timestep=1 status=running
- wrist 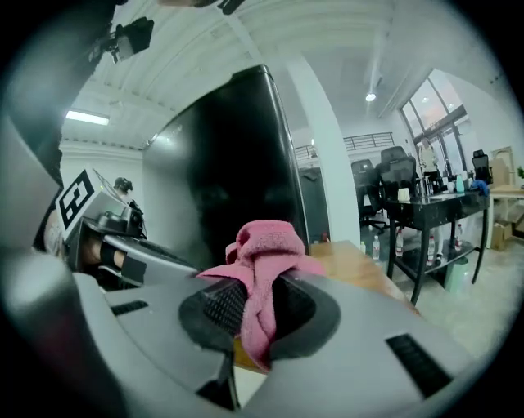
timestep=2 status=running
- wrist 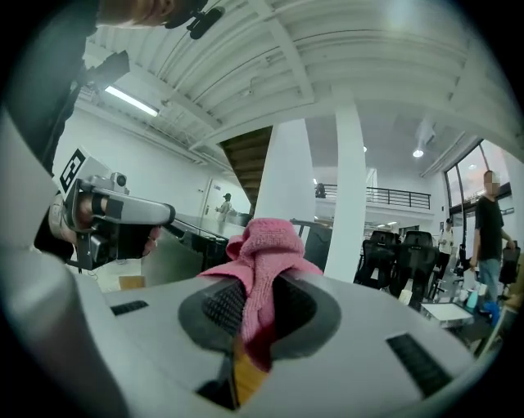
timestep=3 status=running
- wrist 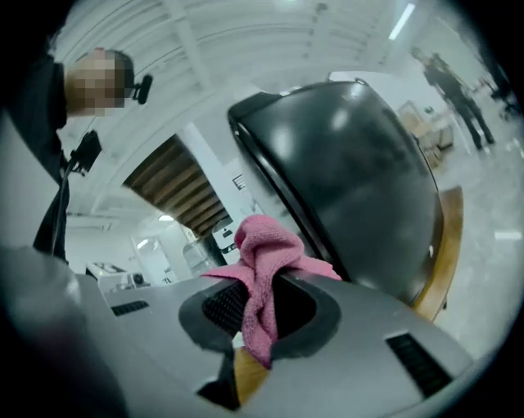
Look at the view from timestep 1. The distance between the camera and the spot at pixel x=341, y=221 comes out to 0.8 m.
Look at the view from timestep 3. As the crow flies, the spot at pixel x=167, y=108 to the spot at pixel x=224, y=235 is 2.0 m.
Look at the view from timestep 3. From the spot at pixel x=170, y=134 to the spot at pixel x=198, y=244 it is 1.8 m.
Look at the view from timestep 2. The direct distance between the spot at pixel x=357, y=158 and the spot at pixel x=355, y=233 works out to 0.6 m.
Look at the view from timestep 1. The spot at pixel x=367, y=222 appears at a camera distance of 1.7 m.
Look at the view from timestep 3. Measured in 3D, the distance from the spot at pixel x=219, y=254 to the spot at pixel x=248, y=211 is 1.3 m.
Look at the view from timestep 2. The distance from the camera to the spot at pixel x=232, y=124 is 1.8 m.
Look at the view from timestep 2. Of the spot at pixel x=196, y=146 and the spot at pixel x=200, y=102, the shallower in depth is the spot at pixel x=200, y=102.
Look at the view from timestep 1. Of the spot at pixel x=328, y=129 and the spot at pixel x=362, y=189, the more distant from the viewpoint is the spot at pixel x=362, y=189.
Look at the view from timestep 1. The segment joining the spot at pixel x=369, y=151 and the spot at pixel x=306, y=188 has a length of 6.6 m.
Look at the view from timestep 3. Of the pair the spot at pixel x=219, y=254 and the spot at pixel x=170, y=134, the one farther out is the spot at pixel x=219, y=254.
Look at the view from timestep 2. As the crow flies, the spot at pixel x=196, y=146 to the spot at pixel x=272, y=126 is 1.7 m.
